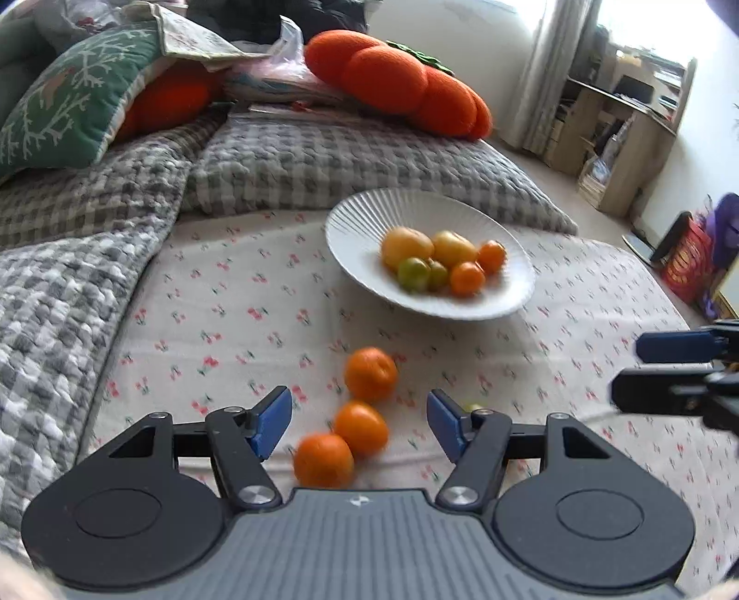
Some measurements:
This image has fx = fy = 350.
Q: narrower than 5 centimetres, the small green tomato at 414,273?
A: Yep.
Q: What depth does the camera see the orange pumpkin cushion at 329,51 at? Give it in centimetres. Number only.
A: 42.6
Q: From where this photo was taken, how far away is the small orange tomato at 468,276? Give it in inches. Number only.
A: 11.7
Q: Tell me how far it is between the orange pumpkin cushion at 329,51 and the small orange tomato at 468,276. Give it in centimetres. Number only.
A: 43.1
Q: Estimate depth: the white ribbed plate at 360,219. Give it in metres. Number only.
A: 0.355
